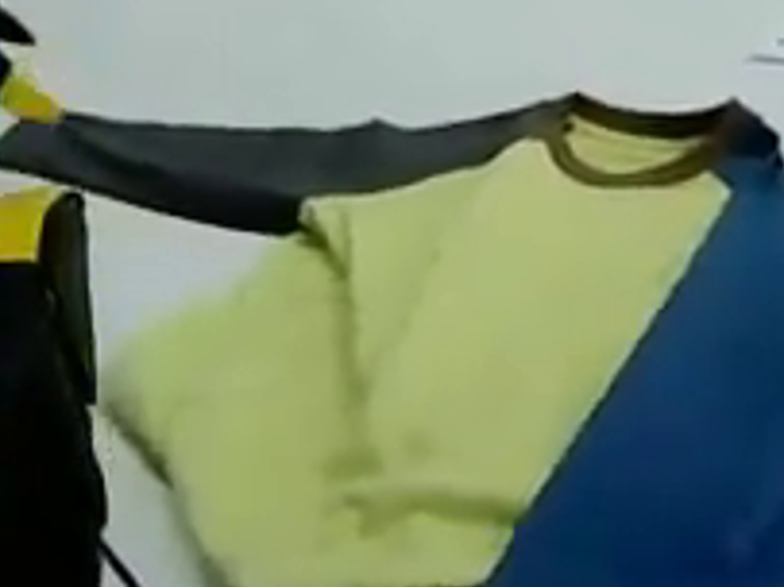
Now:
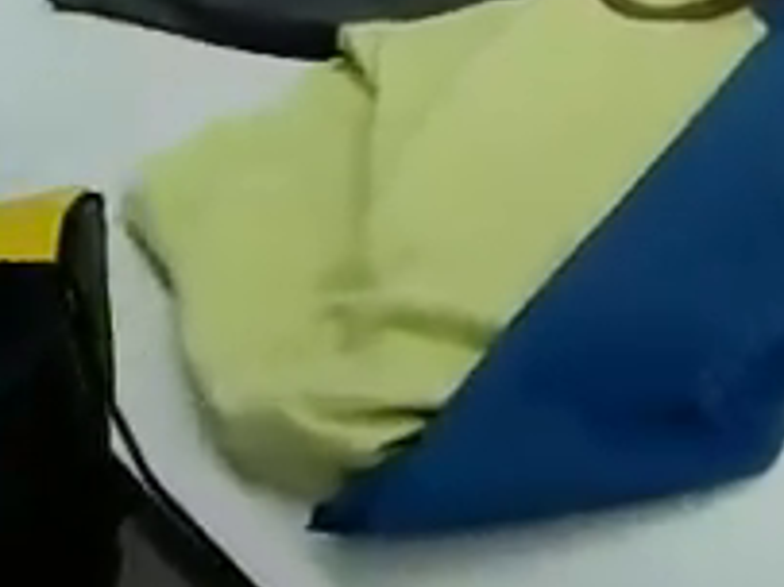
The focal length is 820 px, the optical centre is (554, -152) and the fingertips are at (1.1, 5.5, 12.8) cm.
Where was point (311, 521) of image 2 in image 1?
out of view
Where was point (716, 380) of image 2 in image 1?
[743, 532]
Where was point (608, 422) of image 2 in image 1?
[643, 581]
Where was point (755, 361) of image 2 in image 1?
[772, 510]
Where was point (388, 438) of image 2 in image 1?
out of view
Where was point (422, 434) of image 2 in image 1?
out of view
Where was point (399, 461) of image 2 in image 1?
out of view
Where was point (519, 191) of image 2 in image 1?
[515, 368]
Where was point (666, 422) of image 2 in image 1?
[697, 576]
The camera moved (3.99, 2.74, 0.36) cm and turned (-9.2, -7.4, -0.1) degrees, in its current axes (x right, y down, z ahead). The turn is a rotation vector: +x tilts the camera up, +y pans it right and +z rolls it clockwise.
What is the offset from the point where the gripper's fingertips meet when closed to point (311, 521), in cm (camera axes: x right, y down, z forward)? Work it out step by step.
Same point in image 1: out of view, so can't triangulate
Estimated depth ≈ 18.5 cm
Right of the camera ≈ -7.7 cm
Down from the camera ≈ 21.3 cm
Offset = (right, down, depth) - fingertips = (-7.7, 21.3, 18.5) - (1.1, 5.5, 12.8) = (-8.8, 15.8, 5.7) cm
Is that point where the fingertips would close? no
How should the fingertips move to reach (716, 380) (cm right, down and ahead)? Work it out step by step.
Same point in image 1: (743, 532)
Lens distortion: too large to triangulate
Estimated depth ≈ 23.1 cm
Right of the camera ≈ 5.5 cm
Down from the camera ≈ 18.0 cm
Offset = (right, down, depth) - fingertips = (5.5, 18.0, 23.1) - (1.1, 5.5, 12.8) = (4.4, 12.5, 10.3) cm
Is that point where the fingertips would close? no
